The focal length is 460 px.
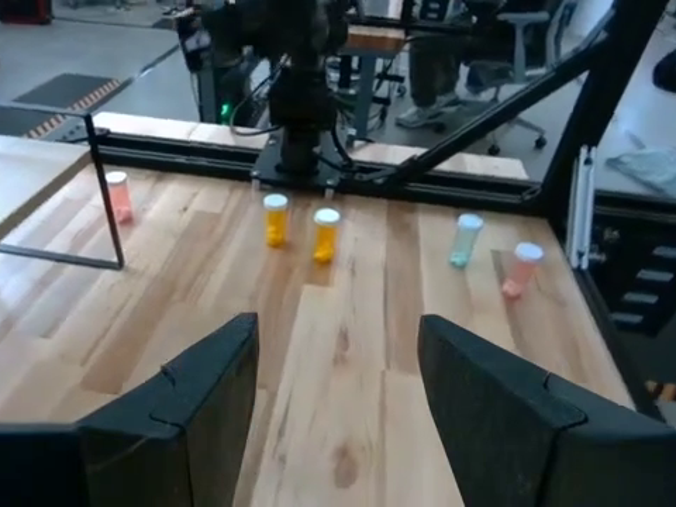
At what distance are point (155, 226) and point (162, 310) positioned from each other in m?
0.155

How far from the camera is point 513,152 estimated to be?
2884mm

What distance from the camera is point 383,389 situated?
16.25 inches

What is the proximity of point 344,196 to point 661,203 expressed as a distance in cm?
45.3

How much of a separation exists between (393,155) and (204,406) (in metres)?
0.751

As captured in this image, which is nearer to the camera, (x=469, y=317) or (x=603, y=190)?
(x=469, y=317)

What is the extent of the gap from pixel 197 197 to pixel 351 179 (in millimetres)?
219

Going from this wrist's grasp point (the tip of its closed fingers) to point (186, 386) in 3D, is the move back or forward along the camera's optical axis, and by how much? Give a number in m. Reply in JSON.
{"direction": "back", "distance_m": 0.043}

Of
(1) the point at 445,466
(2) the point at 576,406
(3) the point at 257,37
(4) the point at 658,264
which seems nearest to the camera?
(2) the point at 576,406

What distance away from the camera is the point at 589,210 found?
59.7cm

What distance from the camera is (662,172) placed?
9.230ft

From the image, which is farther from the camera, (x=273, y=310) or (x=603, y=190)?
(x=603, y=190)

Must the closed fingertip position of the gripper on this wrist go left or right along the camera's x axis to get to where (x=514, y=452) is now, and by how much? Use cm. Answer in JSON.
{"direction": "right", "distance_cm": 2.5}

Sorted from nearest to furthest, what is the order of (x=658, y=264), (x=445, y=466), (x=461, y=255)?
(x=445, y=466) → (x=461, y=255) → (x=658, y=264)

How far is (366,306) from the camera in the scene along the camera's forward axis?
0.494 m

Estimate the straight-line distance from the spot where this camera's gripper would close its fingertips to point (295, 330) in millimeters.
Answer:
354

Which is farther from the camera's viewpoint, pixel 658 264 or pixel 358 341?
pixel 658 264

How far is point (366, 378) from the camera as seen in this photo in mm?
421

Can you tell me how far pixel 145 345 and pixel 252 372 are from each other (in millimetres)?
371

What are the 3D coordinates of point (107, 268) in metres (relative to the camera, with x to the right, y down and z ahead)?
(-0.261, 0.017, 0.498)

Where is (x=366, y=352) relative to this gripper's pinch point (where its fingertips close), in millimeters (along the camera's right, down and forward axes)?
(25, 76, 333)

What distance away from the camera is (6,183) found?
35.0cm

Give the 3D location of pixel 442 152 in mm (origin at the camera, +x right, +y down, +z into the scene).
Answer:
(139, -135, 623)

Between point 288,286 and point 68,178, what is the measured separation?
241 millimetres

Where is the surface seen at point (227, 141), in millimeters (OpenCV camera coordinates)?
(-187, -189, 759)

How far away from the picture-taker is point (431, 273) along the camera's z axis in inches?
21.49

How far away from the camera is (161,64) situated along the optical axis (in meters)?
3.624
